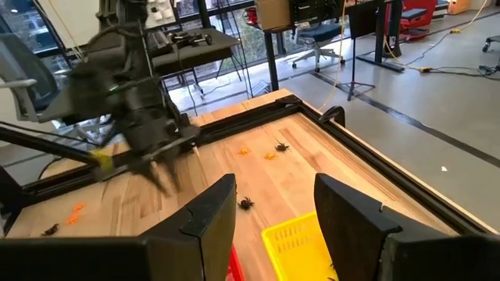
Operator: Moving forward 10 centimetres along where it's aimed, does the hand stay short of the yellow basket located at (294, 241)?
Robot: Yes.
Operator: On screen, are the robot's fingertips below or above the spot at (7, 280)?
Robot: Above.
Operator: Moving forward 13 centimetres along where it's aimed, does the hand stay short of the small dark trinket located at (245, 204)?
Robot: Yes.
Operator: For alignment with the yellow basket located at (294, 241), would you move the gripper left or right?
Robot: Right.
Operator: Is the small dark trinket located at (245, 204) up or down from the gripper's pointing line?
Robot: Down.
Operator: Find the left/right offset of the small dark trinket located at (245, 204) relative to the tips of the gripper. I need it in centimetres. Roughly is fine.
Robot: 3 centimetres to the left.
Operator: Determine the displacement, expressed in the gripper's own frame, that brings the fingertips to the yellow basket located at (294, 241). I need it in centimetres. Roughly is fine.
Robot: 5 centimetres to the right, 21 centimetres down and 20 centimetres forward.
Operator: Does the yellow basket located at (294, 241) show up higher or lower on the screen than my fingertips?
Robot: Lower.
